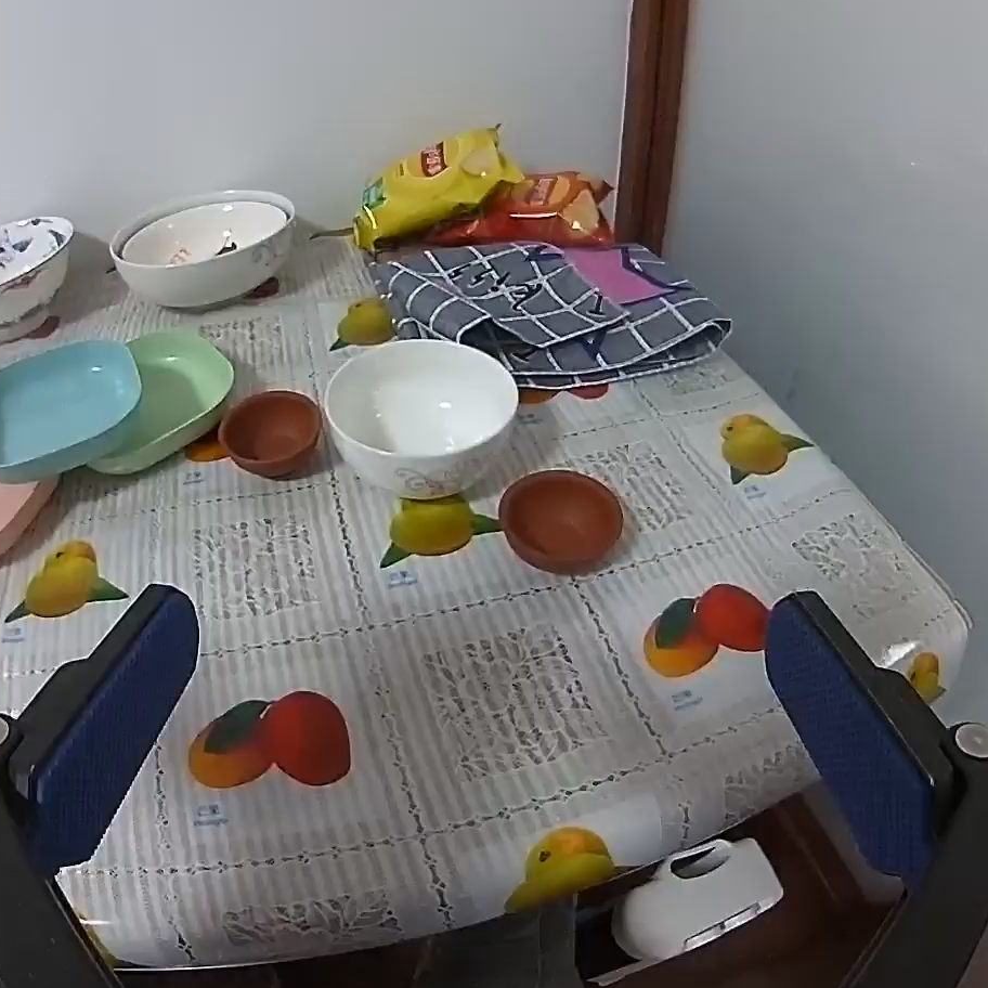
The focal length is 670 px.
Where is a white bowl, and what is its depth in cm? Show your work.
Position in the image: (419, 418)
Endpoints: (325, 418), (515, 418)
Size in the image = 515 - 325 = 190 px
Physical size ≈ 12.1 cm
Depth = focal length * physical size / size in the image = 670 * 12.1 / 190 = 42.7 cm
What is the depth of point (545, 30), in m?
0.72
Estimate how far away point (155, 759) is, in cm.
27.4
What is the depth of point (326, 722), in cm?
30.4
